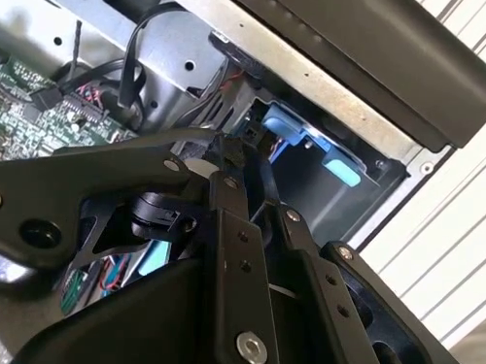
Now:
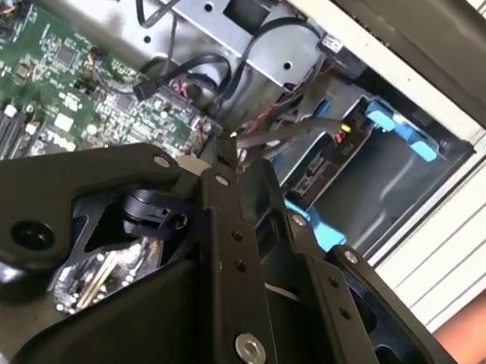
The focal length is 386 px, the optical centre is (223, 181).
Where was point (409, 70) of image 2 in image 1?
[306, 62]
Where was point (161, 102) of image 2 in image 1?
[75, 113]
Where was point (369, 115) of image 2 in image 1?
[265, 123]
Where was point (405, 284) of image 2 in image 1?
hidden
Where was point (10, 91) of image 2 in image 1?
out of view
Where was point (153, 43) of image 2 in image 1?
[65, 45]
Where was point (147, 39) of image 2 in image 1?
[57, 41]
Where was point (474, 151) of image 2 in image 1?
[408, 174]
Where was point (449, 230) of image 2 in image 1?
[424, 264]
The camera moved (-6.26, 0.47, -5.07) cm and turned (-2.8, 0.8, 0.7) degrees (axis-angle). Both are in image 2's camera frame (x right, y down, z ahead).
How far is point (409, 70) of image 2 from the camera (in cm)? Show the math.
In image 1: (306, 62)
Lens distortion: small
Corrected for the turn = (306, 62) rotated by (2.8, -0.8, -0.7) degrees = (300, 40)
Parallax in x = 300 - 409 = -109 px
Pixels from centre = 300 - 223 = 77 px
Depth = (focal length * move right - pixels from centre * move ahead) / parallax = (386 * (-6.26) - 77 * (-5.07)) / (-109) = (-2416.36 - (-390.39)) / (-109) = -2025.97 / (-109) = 18.6 cm
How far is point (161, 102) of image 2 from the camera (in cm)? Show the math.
In image 1: (75, 113)
Lens distortion: small
Corrected for the turn = (75, 113) rotated by (2.8, -0.8, -0.7) degrees = (66, 95)
Parallax in x = 66 - 161 = -95 px
Pixels from centre = 66 - 223 = -157 px
Depth = (focal length * move right - pixels from centre * move ahead) / parallax = (386 * (-6.26) - (-157) * (-5.07)) / (-95) = (-2416.36 - 795.99) / (-95) = -3212.35 / (-95) = 33.8 cm
